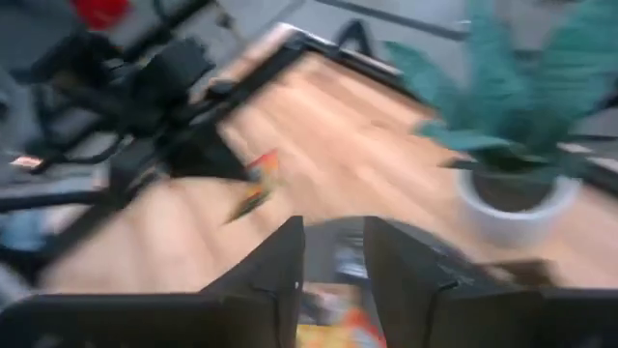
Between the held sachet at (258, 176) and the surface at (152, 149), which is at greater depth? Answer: held sachet at (258, 176)
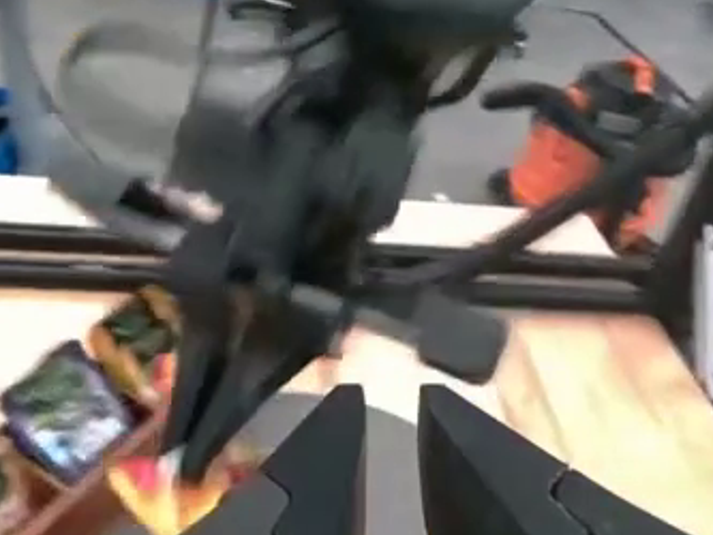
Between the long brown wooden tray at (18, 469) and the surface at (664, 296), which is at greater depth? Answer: surface at (664, 296)
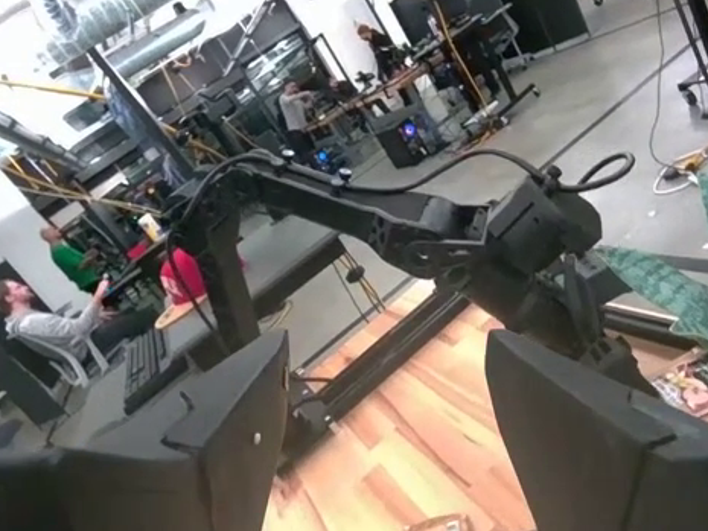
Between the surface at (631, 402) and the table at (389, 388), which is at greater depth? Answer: table at (389, 388)
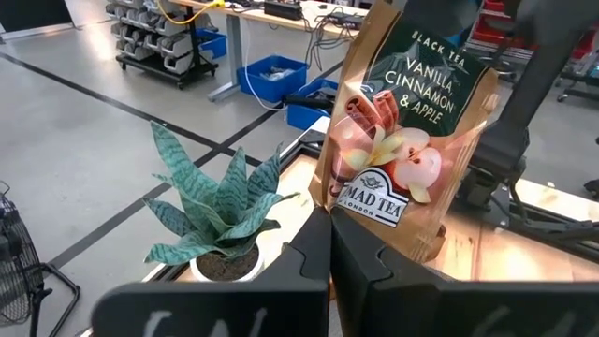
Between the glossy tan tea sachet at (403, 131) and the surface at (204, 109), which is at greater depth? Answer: surface at (204, 109)
